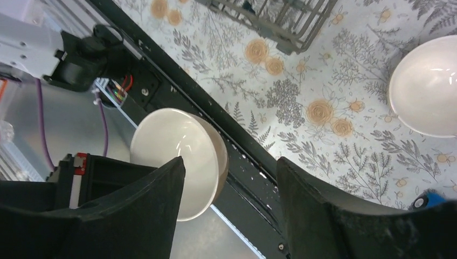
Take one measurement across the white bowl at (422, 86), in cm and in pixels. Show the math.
Actual size ≈ 10.6 cm
Edge pixels: (422, 44), (422, 133)
Size in pixels = 133 - 44 = 89 px
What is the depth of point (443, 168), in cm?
33.0
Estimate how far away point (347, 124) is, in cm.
36.5
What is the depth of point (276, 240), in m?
0.427
